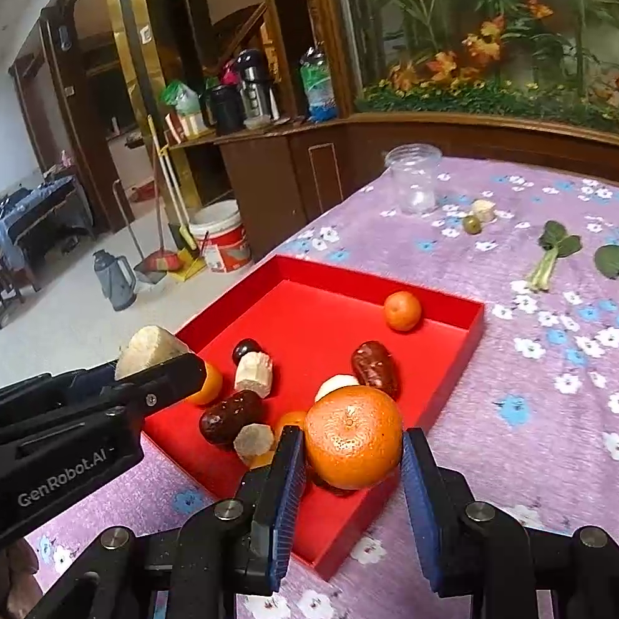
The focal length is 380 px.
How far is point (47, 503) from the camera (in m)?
0.073
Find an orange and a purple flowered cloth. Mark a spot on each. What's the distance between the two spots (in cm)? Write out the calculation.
Orange: pixel (355, 426), depth ≈ 11.2 cm
Purple flowered cloth: pixel (578, 412), depth ≈ 24.0 cm
Gap in the image plane ≈ 16.8 cm
Depth gap = 24.0 - 11.2 = 12.8 cm
Distance = √(gap in the image plane² + depth gap²) = √(16.8² + 12.8²) = 21.1 cm
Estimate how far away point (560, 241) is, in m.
0.401
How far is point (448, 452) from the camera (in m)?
0.240
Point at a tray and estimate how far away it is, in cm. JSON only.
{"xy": [311, 314], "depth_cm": 37.1}
